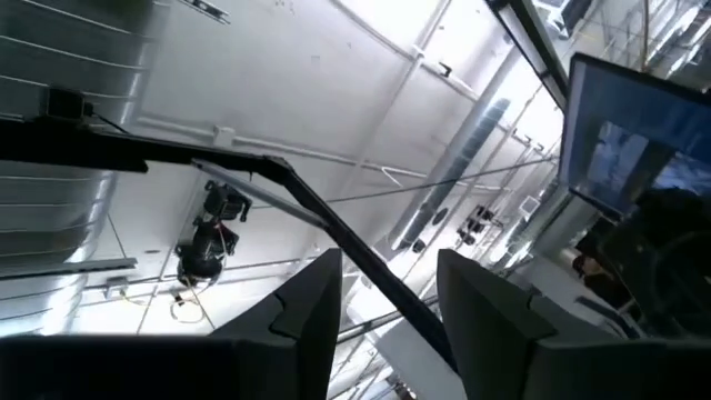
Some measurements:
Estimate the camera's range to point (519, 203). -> 5.48 meters.
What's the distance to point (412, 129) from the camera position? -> 3.48 meters.
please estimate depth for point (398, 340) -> 4.45 meters.
